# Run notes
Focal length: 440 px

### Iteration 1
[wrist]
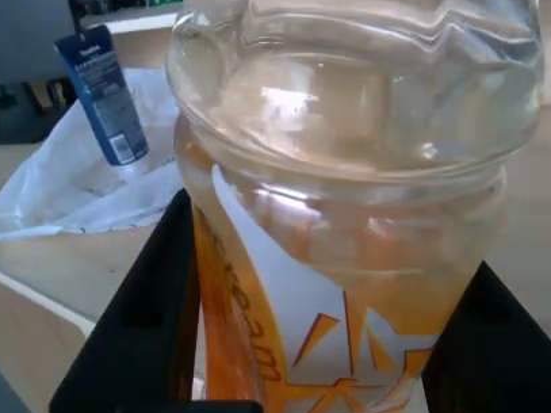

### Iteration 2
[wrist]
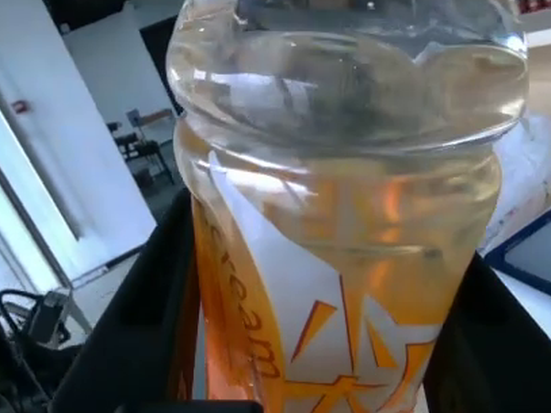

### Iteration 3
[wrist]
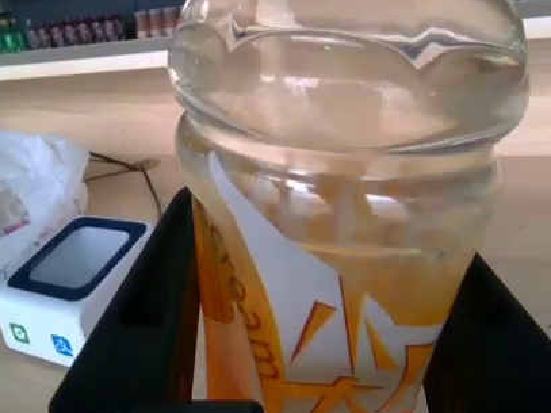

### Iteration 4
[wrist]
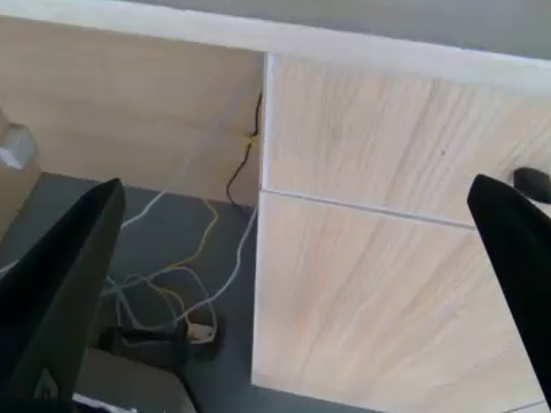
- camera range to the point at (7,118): 112.4 centimetres
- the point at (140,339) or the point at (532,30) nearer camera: the point at (532,30)
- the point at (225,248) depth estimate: 119.8 centimetres
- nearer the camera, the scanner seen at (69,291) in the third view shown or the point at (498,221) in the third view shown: the scanner seen at (69,291) in the third view shown
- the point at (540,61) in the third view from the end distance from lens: 68.5 centimetres
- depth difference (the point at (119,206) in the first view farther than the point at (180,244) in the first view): 39.2 centimetres
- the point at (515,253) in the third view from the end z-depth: 36.3 centimetres
